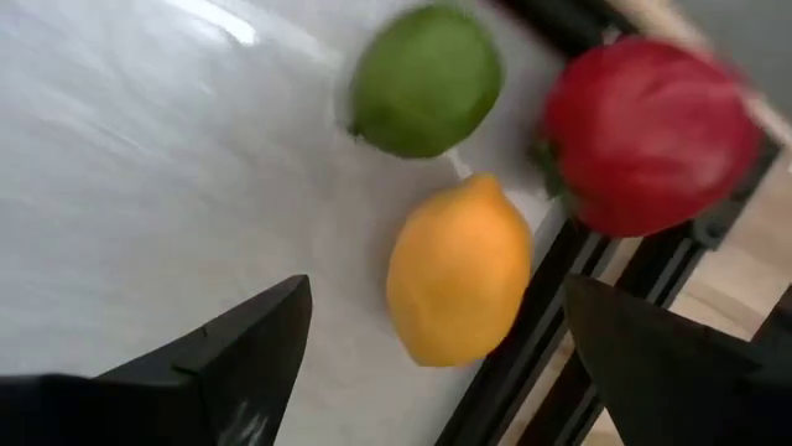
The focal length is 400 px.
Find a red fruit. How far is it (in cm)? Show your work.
Location: (647, 131)
Endpoints: (606, 45), (681, 222)
Size in pixels = sqrt((681 - 606)^2 + (222 - 45)^2) = 192 px
Real size ≈ 6.0 cm
Depth = focal length * real size / size in pixels = 400 * 6.0 / 192 = 12.5 cm
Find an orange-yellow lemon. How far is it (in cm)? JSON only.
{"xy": [458, 269], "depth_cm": 13.0}
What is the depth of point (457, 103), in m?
0.124
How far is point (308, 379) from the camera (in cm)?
18.0
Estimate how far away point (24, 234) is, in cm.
13.2
